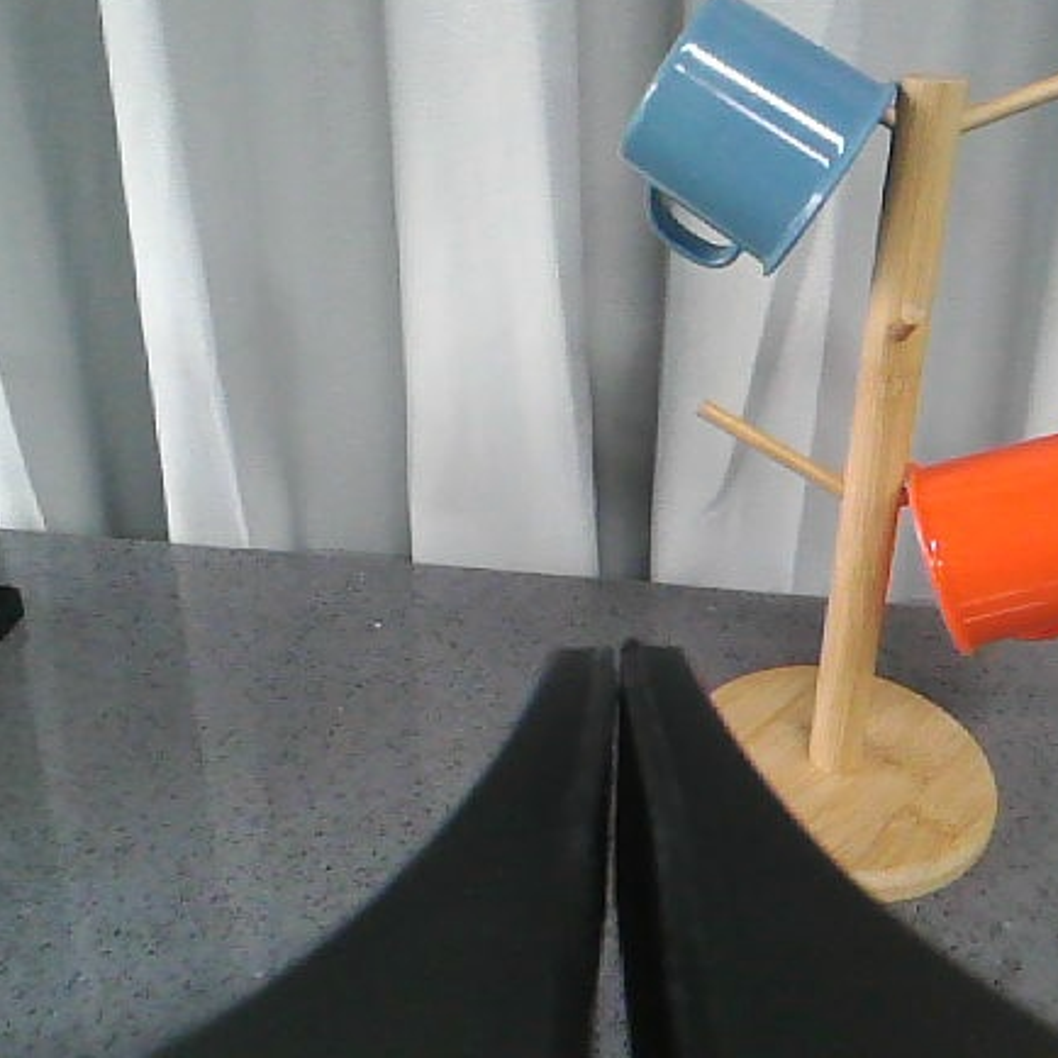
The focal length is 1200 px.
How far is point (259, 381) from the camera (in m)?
0.638
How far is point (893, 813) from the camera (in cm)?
47.4
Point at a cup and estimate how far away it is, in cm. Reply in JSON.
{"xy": [752, 120], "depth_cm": 37.4}
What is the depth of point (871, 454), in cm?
43.2
